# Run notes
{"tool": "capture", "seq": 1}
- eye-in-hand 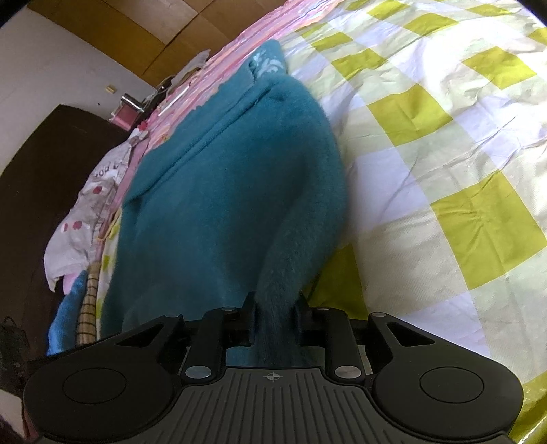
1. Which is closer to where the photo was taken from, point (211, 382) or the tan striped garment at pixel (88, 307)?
point (211, 382)
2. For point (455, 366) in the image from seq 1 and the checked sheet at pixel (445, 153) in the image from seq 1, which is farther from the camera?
the checked sheet at pixel (445, 153) in the image from seq 1
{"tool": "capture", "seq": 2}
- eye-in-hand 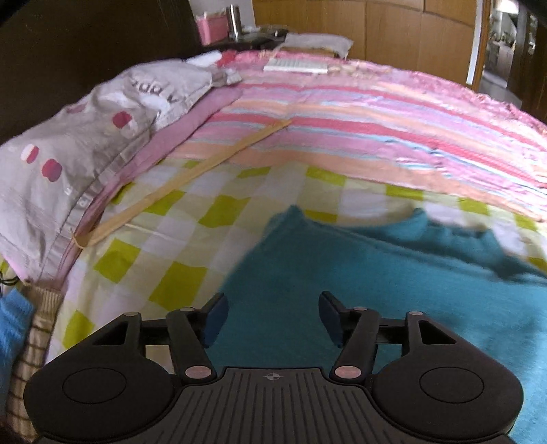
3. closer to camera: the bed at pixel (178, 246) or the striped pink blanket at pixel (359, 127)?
the bed
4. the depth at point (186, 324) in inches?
3.2 inches
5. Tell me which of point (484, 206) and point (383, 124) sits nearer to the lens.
point (484, 206)
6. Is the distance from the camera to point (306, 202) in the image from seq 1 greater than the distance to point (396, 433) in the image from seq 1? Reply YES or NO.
YES
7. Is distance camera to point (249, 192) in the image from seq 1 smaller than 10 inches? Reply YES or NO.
YES
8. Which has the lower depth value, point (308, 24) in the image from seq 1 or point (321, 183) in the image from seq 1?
point (321, 183) in the image from seq 1
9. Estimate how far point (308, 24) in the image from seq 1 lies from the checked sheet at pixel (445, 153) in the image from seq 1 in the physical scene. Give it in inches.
19.5 inches
